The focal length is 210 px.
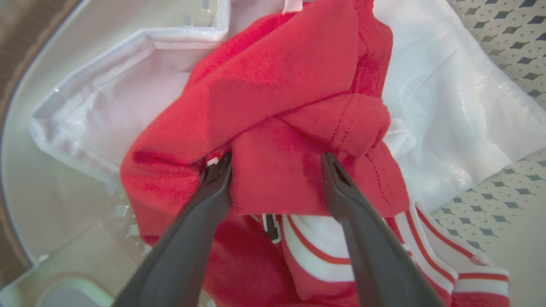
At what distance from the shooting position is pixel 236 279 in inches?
4.09

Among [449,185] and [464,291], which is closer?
[464,291]

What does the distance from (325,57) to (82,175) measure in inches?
4.87

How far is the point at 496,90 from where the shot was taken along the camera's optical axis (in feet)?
0.51

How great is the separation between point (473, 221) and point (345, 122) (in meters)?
0.13

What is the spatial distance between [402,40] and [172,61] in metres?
0.17

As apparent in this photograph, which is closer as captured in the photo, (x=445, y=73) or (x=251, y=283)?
(x=251, y=283)

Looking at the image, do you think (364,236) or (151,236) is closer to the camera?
(364,236)

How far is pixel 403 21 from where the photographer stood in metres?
0.17

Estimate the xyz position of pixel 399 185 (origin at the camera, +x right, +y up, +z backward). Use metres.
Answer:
(0.068, -0.020, -0.111)

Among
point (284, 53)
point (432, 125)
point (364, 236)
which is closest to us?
point (364, 236)

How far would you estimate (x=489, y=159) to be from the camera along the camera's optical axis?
0.16 m

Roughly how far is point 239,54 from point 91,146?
0.252ft

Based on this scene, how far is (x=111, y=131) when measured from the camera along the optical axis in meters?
0.09

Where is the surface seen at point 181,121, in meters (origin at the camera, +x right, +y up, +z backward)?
(-0.037, 0.010, -0.084)

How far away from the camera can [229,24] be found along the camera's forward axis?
0.11 metres

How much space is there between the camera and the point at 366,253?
62 mm

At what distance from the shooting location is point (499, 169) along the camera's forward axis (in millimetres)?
151

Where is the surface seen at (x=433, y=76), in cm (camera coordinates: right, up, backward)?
(13.0, 5.7, -16.4)

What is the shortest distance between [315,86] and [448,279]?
13.7 cm

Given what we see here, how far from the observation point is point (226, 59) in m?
0.10

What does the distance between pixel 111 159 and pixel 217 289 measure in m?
0.08

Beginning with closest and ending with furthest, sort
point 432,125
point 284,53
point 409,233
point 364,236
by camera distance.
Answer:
1. point 364,236
2. point 284,53
3. point 409,233
4. point 432,125
